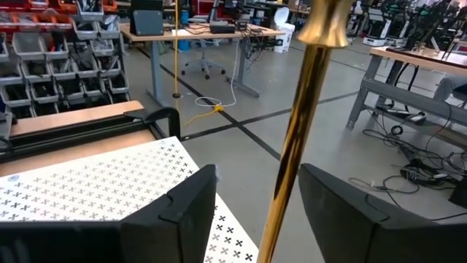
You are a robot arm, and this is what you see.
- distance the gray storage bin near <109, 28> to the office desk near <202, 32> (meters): 0.879
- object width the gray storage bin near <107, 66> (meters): 0.171
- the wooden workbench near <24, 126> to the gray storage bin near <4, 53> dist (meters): 1.499
